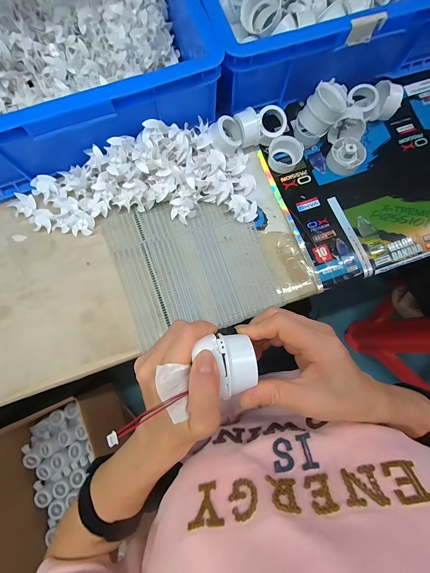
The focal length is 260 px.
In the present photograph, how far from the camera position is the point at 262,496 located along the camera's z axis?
179 mm

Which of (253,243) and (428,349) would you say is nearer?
(253,243)

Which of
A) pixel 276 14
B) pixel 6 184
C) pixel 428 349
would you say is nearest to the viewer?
pixel 276 14

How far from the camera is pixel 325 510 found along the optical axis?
0.17m

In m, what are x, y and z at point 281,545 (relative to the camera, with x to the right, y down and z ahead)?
(0.040, 0.155, 0.153)

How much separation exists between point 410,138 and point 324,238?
0.826 feet

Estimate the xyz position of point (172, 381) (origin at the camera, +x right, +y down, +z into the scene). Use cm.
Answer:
(-3.0, 6.7, 18.1)

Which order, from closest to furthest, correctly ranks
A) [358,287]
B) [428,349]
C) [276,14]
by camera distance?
[276,14], [428,349], [358,287]

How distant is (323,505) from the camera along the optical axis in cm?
17.0

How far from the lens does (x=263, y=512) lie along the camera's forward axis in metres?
0.17

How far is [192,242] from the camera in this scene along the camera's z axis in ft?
1.31

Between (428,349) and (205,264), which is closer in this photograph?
(205,264)

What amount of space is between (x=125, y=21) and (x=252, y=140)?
273 millimetres

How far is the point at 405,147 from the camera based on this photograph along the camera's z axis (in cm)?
43.6

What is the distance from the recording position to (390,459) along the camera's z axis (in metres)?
0.18

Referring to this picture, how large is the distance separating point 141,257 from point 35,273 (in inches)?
6.43

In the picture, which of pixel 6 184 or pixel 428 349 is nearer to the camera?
pixel 6 184

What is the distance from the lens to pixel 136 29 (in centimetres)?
39.9

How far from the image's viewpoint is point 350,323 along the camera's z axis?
1.05m

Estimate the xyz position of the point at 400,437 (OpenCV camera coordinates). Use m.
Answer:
(0.149, 0.122, 0.206)

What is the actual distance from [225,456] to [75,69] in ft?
1.96

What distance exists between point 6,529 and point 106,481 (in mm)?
882

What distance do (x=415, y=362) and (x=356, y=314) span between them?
356 mm
